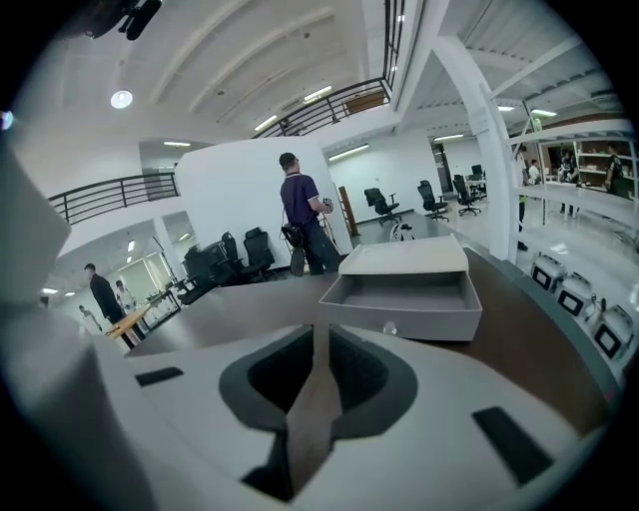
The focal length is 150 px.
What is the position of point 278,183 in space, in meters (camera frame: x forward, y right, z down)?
(2.403, -0.693, -1.185)

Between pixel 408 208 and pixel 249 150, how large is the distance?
178.96 inches

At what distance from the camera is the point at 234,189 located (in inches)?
103.89

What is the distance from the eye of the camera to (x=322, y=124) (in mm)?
3255

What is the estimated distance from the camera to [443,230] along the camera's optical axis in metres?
2.39

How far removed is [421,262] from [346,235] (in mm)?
2229

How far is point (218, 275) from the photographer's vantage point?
96.53 inches

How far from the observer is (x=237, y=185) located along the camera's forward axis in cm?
259.6

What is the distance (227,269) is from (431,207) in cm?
491.9

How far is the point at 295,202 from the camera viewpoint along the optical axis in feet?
4.43

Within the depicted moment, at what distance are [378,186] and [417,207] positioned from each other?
140.3cm

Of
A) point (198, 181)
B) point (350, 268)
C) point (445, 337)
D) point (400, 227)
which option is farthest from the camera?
point (198, 181)

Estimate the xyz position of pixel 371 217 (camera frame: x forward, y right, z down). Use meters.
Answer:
(4.623, 1.730, -1.127)

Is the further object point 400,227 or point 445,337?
point 400,227

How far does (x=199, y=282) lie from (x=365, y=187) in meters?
4.86

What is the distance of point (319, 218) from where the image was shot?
2.37m

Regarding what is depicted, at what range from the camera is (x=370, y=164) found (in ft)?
13.26

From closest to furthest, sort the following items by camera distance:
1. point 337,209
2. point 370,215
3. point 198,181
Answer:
1. point 337,209
2. point 198,181
3. point 370,215

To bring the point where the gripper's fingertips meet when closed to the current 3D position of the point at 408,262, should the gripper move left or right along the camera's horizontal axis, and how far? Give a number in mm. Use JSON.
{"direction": "right", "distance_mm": 177}

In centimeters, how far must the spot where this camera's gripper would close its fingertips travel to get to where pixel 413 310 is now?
14.7

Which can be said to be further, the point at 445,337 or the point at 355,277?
the point at 355,277

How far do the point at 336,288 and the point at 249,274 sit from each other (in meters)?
2.33

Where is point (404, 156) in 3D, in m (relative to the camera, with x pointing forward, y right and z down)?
(3.679, 2.591, -2.872)

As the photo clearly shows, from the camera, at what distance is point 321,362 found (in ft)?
0.67

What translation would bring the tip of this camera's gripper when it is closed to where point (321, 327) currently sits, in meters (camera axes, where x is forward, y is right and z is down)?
(0.176, 0.014, 0.100)

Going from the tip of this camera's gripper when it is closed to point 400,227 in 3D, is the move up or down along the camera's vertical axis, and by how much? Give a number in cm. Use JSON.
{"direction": "up", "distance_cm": 40.5}

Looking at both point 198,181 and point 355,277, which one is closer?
point 355,277
